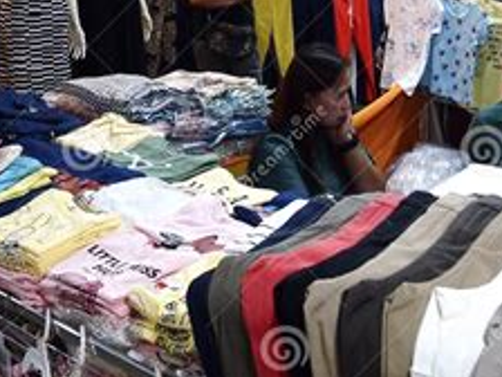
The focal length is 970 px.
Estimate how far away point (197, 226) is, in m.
2.00
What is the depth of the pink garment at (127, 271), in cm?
184.8
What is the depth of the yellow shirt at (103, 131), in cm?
270.1
